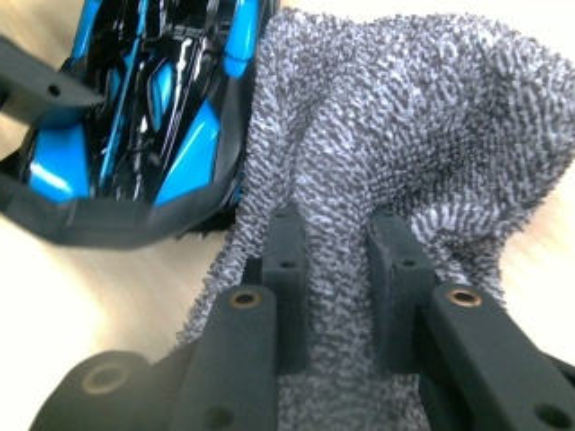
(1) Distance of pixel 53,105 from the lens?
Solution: 3.7 in.
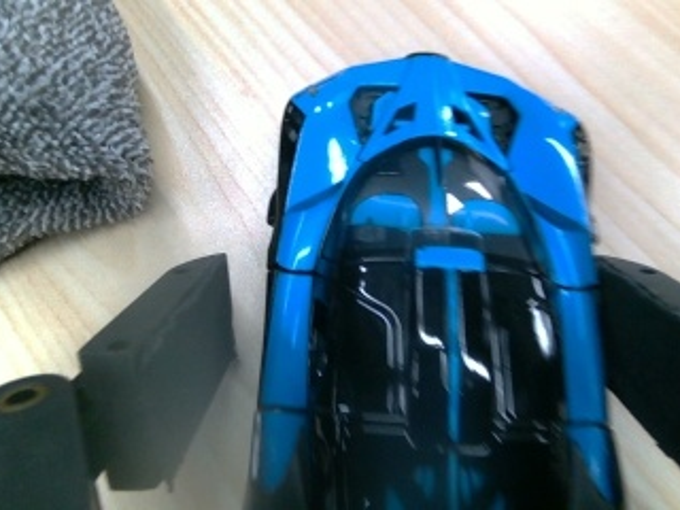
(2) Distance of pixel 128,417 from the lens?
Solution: 2.4 in.
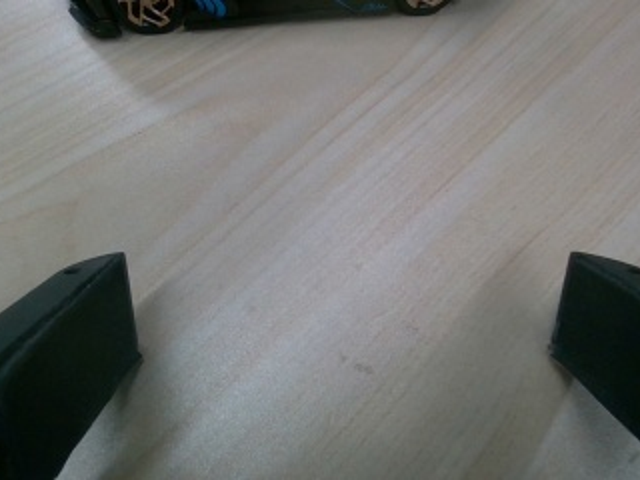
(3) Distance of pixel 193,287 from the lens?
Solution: 4.1 in.
